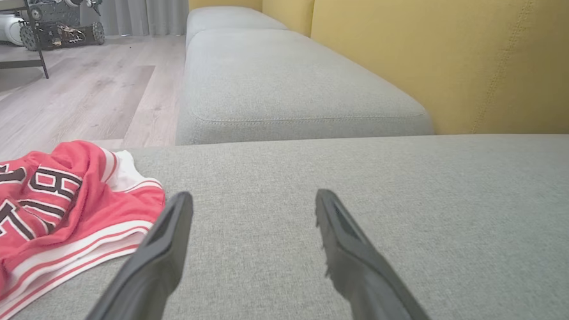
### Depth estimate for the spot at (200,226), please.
271 millimetres

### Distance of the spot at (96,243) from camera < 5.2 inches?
no

